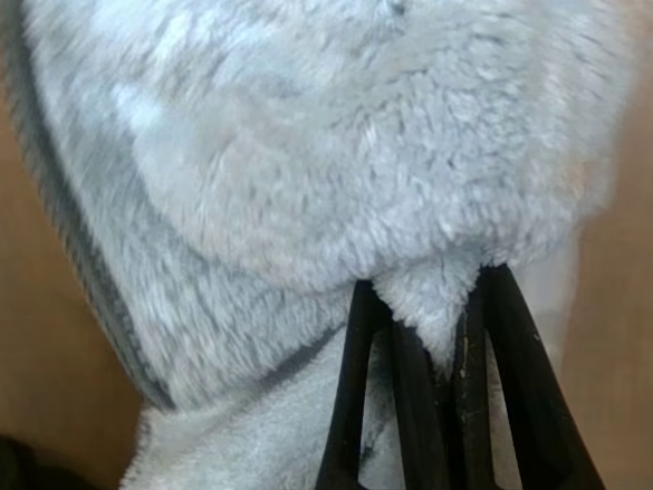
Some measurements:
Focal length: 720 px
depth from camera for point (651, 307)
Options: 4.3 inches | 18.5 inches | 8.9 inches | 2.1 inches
18.5 inches
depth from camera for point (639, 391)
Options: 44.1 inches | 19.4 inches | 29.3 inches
19.4 inches
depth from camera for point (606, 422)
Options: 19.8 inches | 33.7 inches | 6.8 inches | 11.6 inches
19.8 inches
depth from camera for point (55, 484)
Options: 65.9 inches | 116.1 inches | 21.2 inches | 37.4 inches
21.2 inches
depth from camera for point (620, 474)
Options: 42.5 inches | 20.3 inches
20.3 inches
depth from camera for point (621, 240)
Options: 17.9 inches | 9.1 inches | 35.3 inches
17.9 inches
